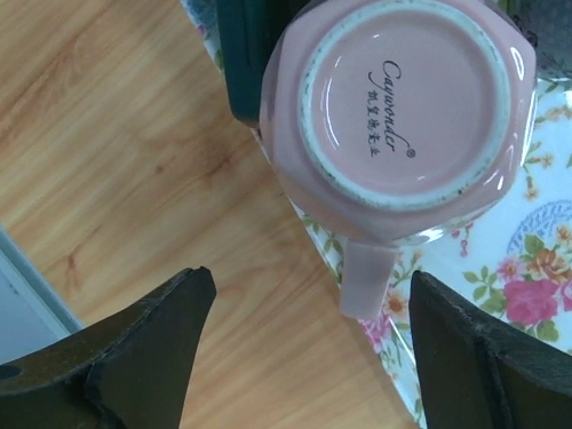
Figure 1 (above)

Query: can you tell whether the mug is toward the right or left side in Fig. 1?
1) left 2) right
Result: 2
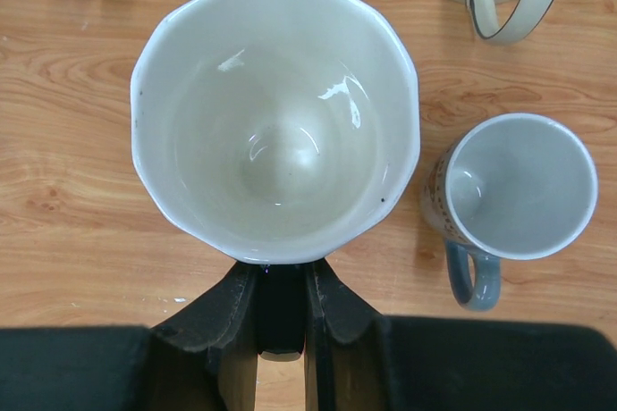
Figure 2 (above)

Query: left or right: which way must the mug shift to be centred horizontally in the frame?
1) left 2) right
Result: 1
